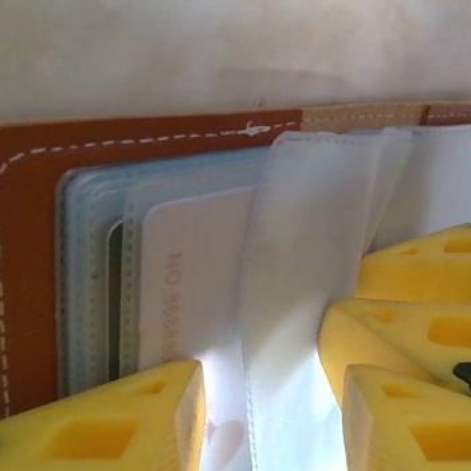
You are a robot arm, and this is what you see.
Q: Suppose the pale credit card @ 179,298 is moved to where the grey-blue sleeves @ 91,271 now sits. Which way does it go in the image, left or right?
A: Left
Q: If you stood in front of the camera looking at it, would the grey-blue sleeves @ 91,271 be on your right?
A: Yes
